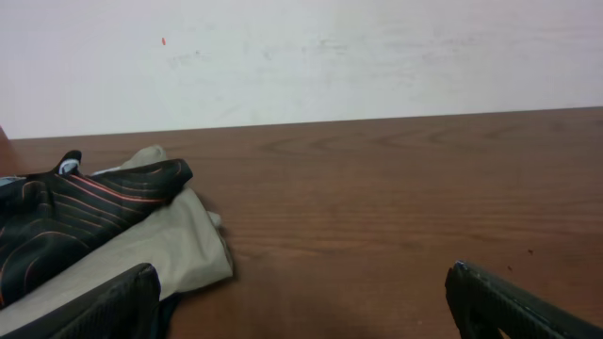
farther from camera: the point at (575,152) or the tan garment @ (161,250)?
The point at (575,152) is the more distant one.

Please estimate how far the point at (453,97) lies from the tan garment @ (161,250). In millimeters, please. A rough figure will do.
That's roughly 581 mm.

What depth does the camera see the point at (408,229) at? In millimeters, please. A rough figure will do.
Somewhere near 347 mm.

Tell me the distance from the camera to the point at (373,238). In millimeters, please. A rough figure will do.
Maybe 336 mm.

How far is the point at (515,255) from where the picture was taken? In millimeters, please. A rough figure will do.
Its depth is about 307 mm.

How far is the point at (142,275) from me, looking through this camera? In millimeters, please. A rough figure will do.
The point at (142,275) sits about 86 mm away.

